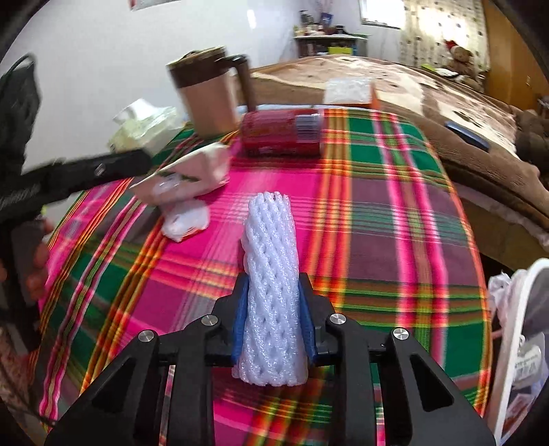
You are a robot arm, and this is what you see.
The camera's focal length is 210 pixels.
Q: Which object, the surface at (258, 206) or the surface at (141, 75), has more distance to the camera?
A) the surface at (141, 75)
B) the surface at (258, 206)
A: A) the surface at (141, 75)
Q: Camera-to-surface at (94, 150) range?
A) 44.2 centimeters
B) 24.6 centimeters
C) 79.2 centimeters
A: C) 79.2 centimeters
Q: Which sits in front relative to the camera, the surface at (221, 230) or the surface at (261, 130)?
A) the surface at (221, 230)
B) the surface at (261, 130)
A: A) the surface at (221, 230)
